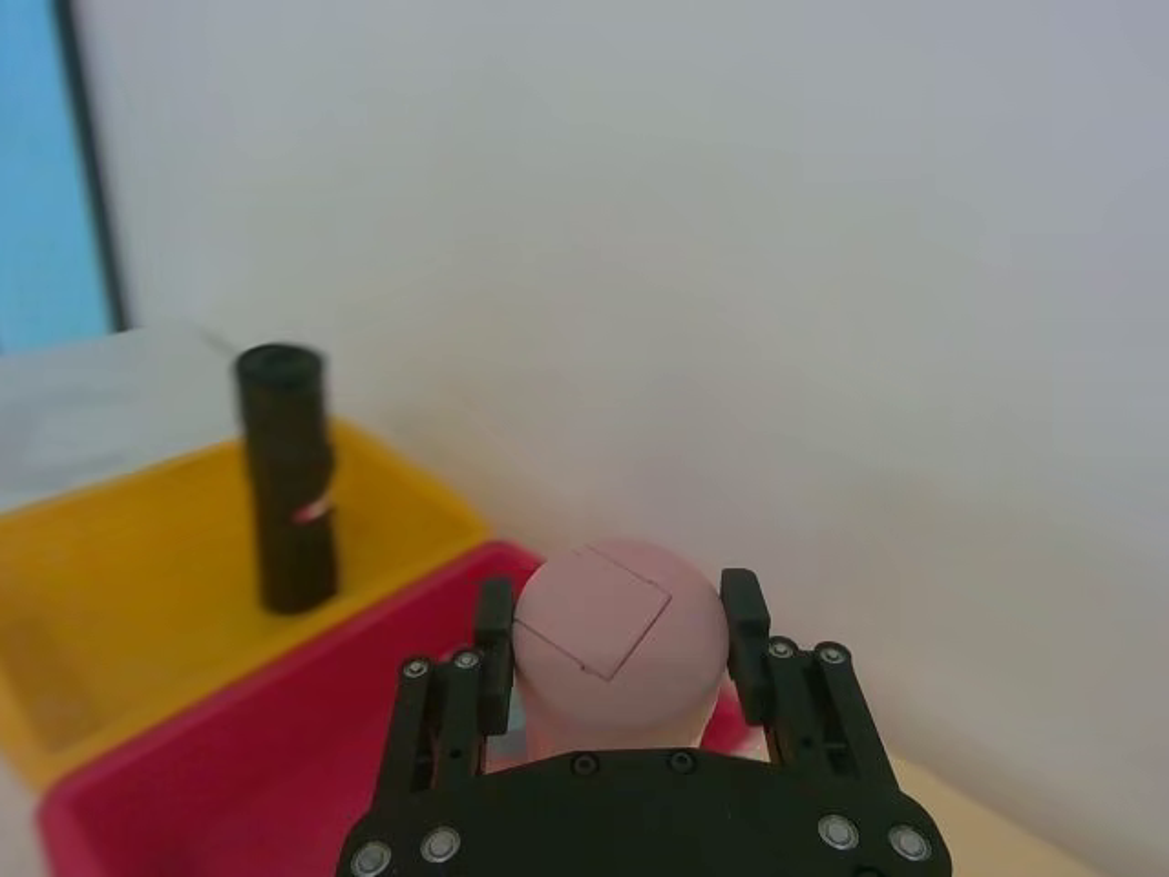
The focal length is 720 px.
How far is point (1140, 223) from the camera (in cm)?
19.4
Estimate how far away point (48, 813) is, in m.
0.214
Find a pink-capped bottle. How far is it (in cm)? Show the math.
Location: (612, 640)
Endpoints: (516, 654), (728, 637)
Size in the image = √((728 − 516)² + (654 − 637)²) = 213 px
Physical size ≈ 4.7 cm
Distance from the camera = focal length × physical size ÷ size in the image = 720 × 4.7 ÷ 213 = 15.9 cm
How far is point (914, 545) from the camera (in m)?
0.281
